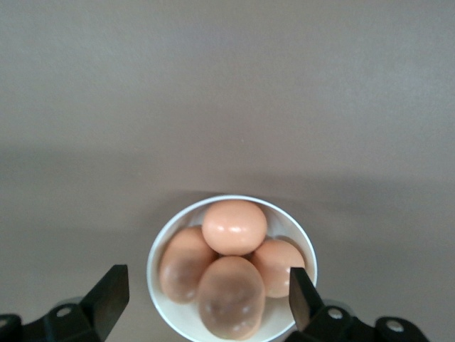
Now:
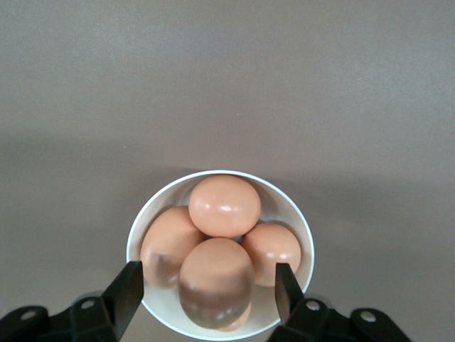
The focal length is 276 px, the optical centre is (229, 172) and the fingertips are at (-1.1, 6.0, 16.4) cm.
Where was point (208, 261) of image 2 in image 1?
[223, 278]
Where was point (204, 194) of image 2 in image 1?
[216, 217]
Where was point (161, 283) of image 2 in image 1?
[180, 298]
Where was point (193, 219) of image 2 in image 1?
[206, 240]
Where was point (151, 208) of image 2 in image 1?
[168, 230]
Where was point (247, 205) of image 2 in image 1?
[254, 226]
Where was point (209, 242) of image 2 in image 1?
[222, 261]
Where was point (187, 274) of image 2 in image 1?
[204, 291]
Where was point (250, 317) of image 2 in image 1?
[261, 326]
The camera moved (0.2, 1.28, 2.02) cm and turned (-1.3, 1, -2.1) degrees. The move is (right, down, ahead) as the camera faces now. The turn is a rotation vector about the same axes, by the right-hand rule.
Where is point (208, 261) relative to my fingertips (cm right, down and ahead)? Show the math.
Same point in image 1: (223, 278)
Lens distortion: small
Without the rotation = (223, 278) rotated by (1.3, -1, 2.1) degrees = (215, 271)
Parallax in y = 271 - 261 = 10 px
Pixels from centre = 271 - 172 = 99 px
Depth = (focal length * move down - pixels from centre * move ahead) / parallax = (276 * 1.28 - 99 * 2.02) / 10 = (353.28 - 199.98) / 10 = 153.3 / 10 = 15.3 cm
Right of the camera = (x - centre x) * depth / focal length = (208 - 229) * 15.3 / 276 = -1.2 cm
Down from the camera = (y - centre y) * depth / focal length = (261 - 172) * 15.3 / 276 = 4.9 cm
From the fingertips = (right, down, depth) - fingertips = (-1.2, 4.9, 15.3) - (-1.1, 6.0, 16.4) = (-0.1, -1.1, -1.1) cm
Between the fingers? maybe
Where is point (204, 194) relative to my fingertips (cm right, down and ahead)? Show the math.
Same point in image 1: (216, 217)
Lens distortion: small
Without the rotation = (216, 217) rotated by (1.3, -1, 2.1) degrees = (210, 210)
Parallax in y = 210 - 194 = 16 px
Pixels from centre = 210 - 172 = 38 px
Depth = (focal length * move down - pixels from centre * move ahead) / parallax = (276 * 1.28 - 38 * 2.02) / 16 = (353.28 - 76.76) / 16 = 276.52 / 16 = 17.3 cm
Right of the camera = (x - centre x) * depth / focal length = (204 - 229) * 17.3 / 276 = -1.6 cm
Down from the camera = (y - centre y) * depth / focal length = (194 - 172) * 17.3 / 276 = 1.4 cm
From the fingertips = (right, down, depth) - fingertips = (-1.6, 1.4, 17.3) - (-1.1, 6.0, 16.4) = (-0.5, -4.6, 0.9) cm
Between the fingers? no
